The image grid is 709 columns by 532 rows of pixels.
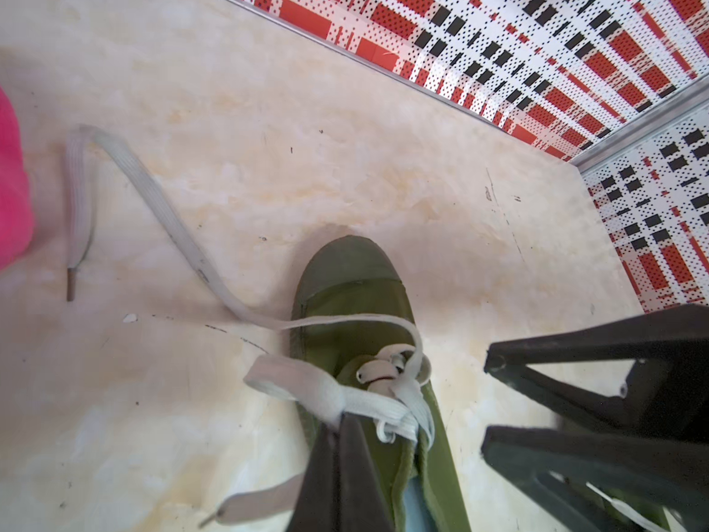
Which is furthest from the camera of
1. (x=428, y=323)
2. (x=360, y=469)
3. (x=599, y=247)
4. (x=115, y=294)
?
(x=599, y=247)

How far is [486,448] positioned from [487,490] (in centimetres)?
19.6

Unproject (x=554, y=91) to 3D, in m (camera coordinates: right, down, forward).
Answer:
(0.354, -0.291, 0.565)

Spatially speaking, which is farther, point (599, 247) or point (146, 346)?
point (599, 247)

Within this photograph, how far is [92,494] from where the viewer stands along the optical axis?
0.14 m

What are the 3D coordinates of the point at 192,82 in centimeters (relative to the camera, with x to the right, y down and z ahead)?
(-13.6, -14.4, 24.8)

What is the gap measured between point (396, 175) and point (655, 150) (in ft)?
2.06

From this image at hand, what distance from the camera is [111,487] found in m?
0.14

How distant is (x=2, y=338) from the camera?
139 millimetres

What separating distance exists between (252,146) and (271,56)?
118 millimetres

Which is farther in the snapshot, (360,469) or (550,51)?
(550,51)

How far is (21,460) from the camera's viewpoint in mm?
130

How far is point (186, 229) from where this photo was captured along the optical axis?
20.4cm

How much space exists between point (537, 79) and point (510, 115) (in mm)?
68

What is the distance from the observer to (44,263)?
156 millimetres

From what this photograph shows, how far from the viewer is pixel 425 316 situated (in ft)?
0.97

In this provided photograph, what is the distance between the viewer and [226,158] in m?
0.24

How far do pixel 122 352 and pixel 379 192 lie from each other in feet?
0.83

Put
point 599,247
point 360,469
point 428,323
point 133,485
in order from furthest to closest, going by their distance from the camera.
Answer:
point 599,247
point 428,323
point 133,485
point 360,469

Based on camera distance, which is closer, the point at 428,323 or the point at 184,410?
the point at 184,410

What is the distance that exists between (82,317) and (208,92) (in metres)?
0.19

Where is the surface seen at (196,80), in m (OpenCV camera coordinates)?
(-0.135, -0.147, 0.250)

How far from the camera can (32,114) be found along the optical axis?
177 millimetres
